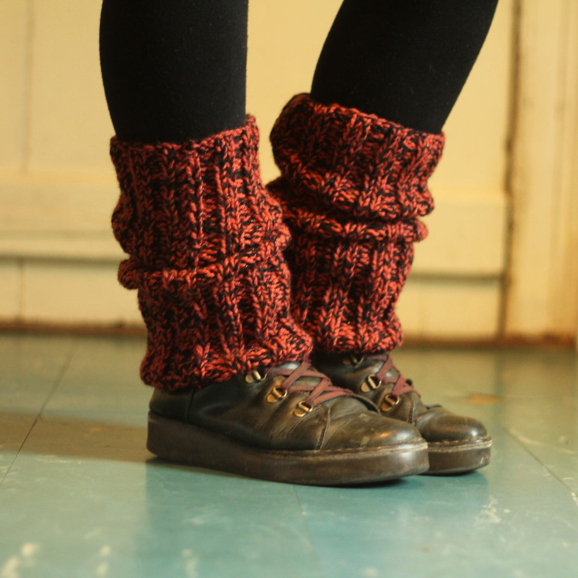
1. Does the leather upper at x=279, y=415 surpass 40 millimetres in width? (yes/no)
Yes.
2. Is the breadth of the black leather boot at x=283, y=429 smaller than 200 millimetres? (yes/no)
Yes.
3. How long is the leather upper at x=279, y=415 physically (millimeters)?
245 millimetres.
